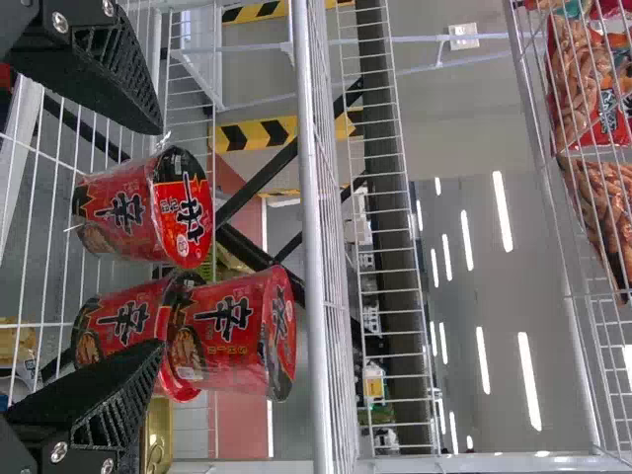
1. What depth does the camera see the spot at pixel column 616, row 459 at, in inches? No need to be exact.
17 in
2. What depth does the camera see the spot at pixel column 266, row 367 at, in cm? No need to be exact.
35 cm
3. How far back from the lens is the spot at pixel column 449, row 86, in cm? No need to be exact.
161 cm
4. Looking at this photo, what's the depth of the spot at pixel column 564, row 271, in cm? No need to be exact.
48 cm
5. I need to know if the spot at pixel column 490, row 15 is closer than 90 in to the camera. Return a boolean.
true
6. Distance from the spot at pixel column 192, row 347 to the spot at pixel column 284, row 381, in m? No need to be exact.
0.10 m
